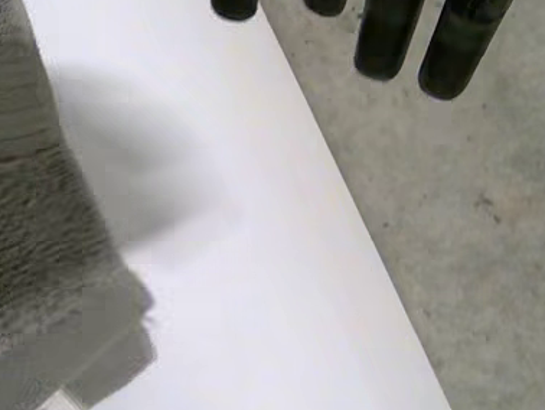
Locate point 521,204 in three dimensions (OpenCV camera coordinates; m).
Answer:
(0.218, 0.000, 0.524)

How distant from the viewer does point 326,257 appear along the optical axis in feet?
1.414

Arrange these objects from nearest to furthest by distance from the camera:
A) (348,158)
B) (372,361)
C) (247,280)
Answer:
1. (247,280)
2. (372,361)
3. (348,158)

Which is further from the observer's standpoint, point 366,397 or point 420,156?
point 420,156

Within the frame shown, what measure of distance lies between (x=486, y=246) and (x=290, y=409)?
0.320m

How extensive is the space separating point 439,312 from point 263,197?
10.86 inches

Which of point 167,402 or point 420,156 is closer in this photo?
point 167,402

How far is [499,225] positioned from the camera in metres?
0.534

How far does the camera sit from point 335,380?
353 mm

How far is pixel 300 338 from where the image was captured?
33.4cm

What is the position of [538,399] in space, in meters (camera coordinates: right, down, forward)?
(0.249, 0.183, 0.556)

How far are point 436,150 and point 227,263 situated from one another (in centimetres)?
30.6

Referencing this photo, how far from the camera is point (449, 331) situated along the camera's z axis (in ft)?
1.870

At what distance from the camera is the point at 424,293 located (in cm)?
57.0

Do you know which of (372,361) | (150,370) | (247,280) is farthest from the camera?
(372,361)

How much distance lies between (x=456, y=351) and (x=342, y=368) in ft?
0.805

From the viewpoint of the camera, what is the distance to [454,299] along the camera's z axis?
0.562m

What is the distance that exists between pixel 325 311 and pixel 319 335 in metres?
0.029

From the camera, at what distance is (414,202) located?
1.816 feet

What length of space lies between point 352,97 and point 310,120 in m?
0.045

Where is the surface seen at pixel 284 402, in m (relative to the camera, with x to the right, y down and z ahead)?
(0.006, 0.100, 0.288)

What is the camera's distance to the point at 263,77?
0.480 meters

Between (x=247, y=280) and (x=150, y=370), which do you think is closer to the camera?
(x=150, y=370)
